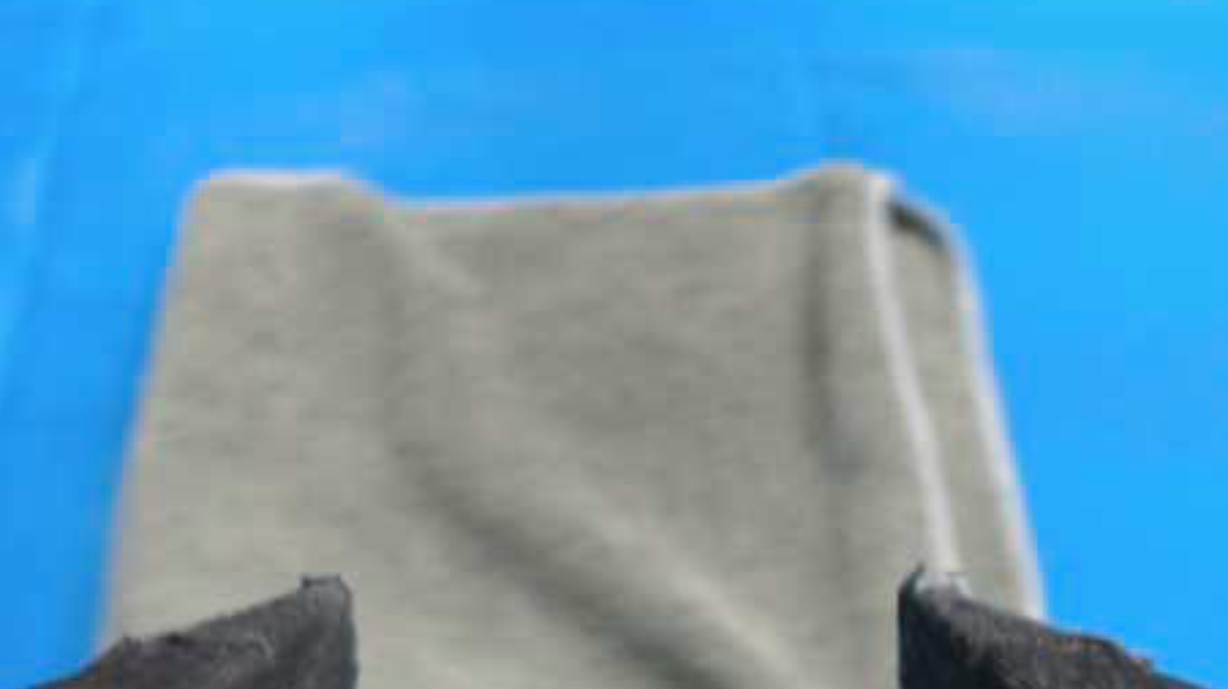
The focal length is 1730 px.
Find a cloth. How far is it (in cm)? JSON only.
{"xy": [624, 456], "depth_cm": 47.5}
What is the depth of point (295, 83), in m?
0.625
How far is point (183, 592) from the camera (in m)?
0.439
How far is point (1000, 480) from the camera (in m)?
0.459
